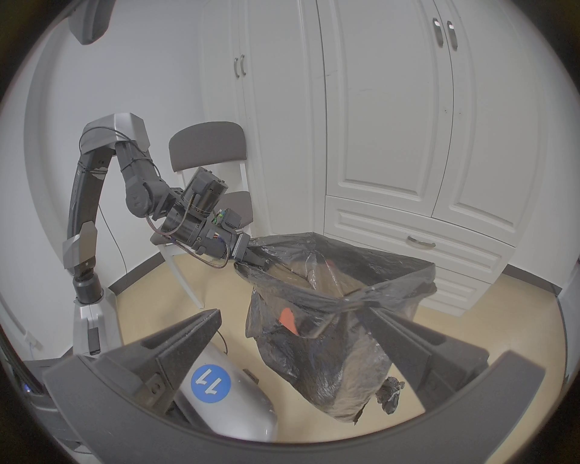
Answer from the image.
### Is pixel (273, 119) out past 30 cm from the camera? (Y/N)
Y

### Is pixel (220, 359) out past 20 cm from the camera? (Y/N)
Y

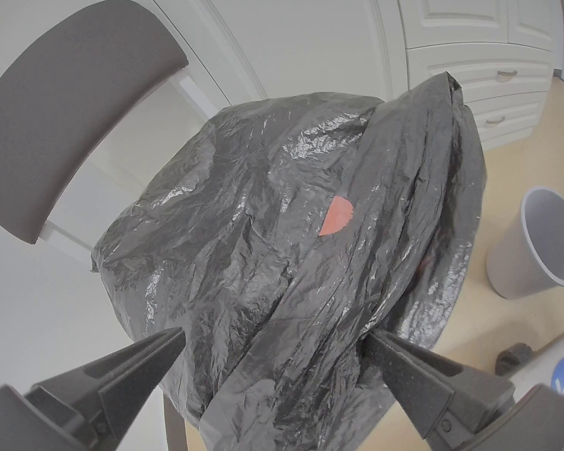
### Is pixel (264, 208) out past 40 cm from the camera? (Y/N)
N

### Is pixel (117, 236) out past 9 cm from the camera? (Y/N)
Y

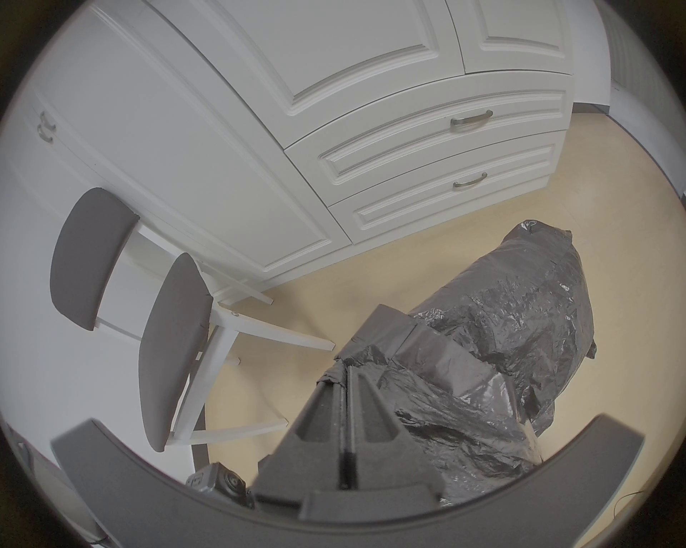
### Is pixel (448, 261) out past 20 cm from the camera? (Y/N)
Y

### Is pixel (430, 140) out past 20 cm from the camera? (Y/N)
Y

